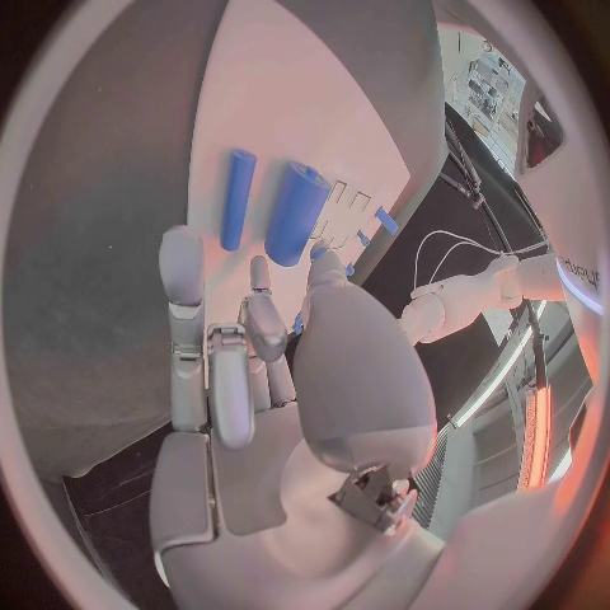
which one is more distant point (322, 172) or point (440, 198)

Looks like point (440, 198).

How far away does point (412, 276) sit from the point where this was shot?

Around 68.4 centimetres.

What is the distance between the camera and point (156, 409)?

I'd estimate 20.8 centimetres.

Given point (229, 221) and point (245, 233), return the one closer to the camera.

That would be point (229, 221).

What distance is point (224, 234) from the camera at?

About 10.0 centimetres from the camera.

